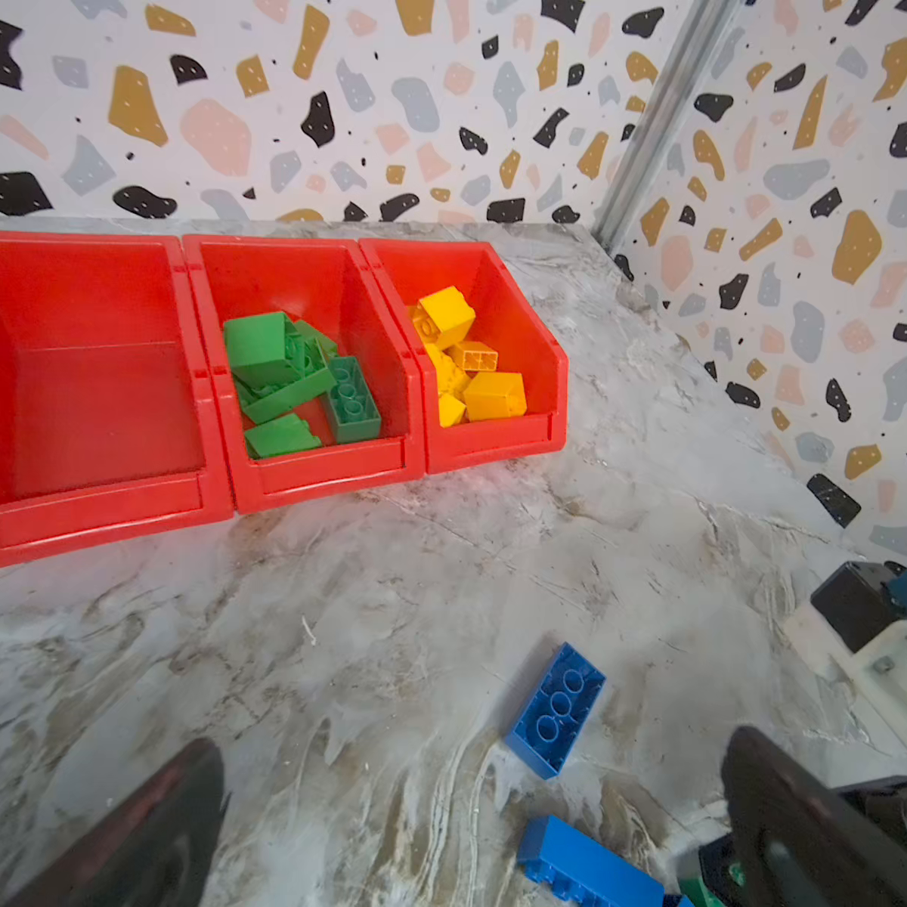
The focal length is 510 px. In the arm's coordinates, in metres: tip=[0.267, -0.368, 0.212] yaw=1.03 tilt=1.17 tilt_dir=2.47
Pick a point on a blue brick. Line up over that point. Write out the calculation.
Blue brick: at (549, 725)
Spot straight below the gripper: (347, 866)
Offset right in the image: about 0.102 m
Offset up in the image: about 0.061 m
Image right, in the arm's axes = (cos(yaw), sin(yaw)) = (cos(1.03), sin(1.03)) = (0.515, 0.857)
Image up, in the arm's axes = (-sin(yaw), cos(yaw)) = (-0.857, 0.515)
Move = offset right * image right + offset up * image up = 0.102 * (0.515, 0.857) + 0.061 * (-0.857, 0.515) = (0.000, 0.119) m
Goal = tip + move = (0.267, -0.368) + (0.000, 0.119) = (0.267, -0.249) m
Distance to move = sqrt(0.000^2 + 0.119^2) = 0.119 m
Lined up already (within 0.02 m)? 0.119 >= 0.02, so no
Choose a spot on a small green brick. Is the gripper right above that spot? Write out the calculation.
Small green brick: at (352, 413)
Spot straight below the gripper: (347, 866)
Offset right in the image: about -0.034 m
Offset up in the image: about 0.245 m
Image right, in the arm's axes = (cos(yaw), sin(yaw)) = (cos(1.03), sin(1.03)) = (0.515, 0.857)
Image up, in the arm's axes = (-sin(yaw), cos(yaw)) = (-0.857, 0.515)
Move = offset right * image right + offset up * image up = -0.034 * (0.515, 0.857) + 0.245 * (-0.857, 0.515) = (-0.227, 0.097) m
Goal = tip + move = (0.267, -0.368) + (-0.227, 0.097) = (0.040, -0.271) m
Distance to move = sqrt((-0.227)^2 + 0.097^2) = 0.247 m
Lined up (within 0.02 m)? 0.247 >= 0.02, so no
